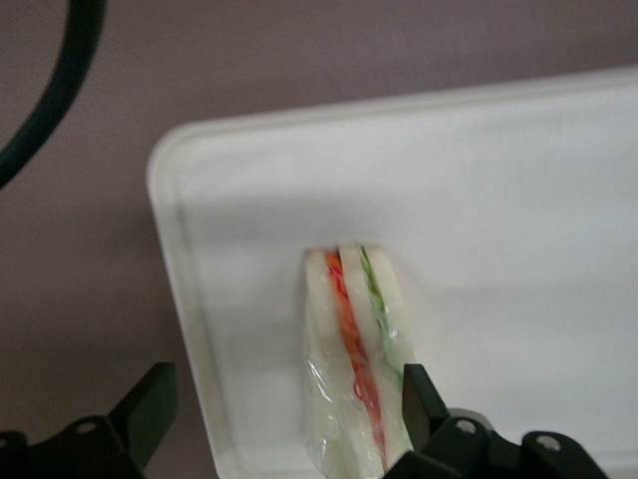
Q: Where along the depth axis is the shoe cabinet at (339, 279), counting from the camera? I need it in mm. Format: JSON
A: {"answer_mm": null}
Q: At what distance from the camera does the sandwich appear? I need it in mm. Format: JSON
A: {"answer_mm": 192}
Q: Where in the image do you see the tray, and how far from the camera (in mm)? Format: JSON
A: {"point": [518, 200], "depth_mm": 221}
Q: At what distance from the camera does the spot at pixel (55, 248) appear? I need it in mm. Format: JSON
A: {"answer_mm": 244}
